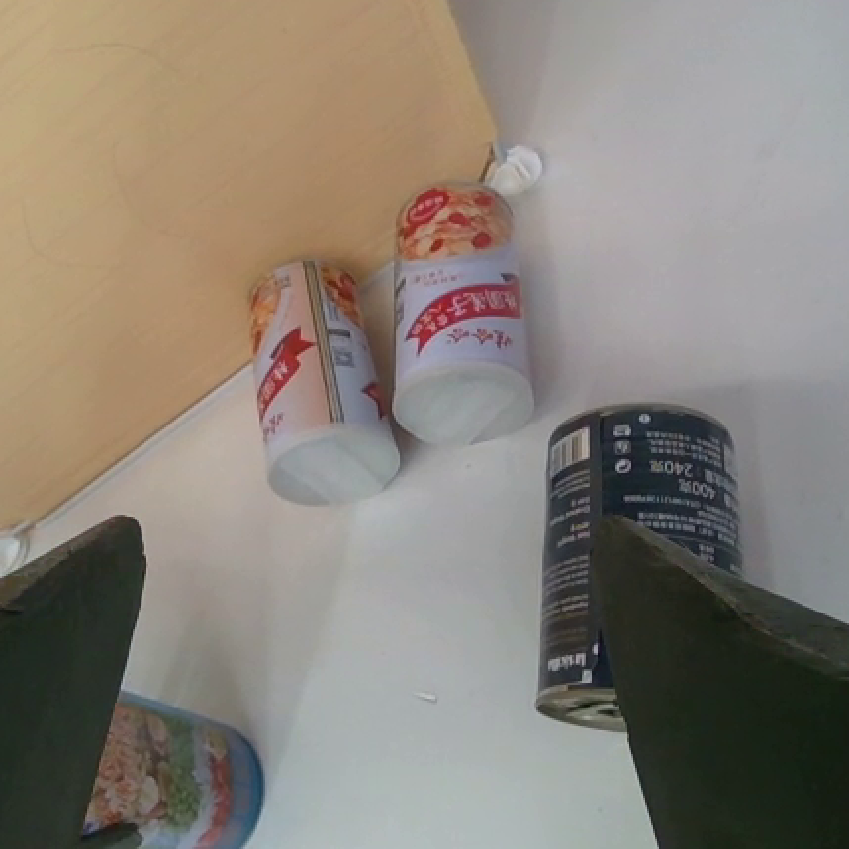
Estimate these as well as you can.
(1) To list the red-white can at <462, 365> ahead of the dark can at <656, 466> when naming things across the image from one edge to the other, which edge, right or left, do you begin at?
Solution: left
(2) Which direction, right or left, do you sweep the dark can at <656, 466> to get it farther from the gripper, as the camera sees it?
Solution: right
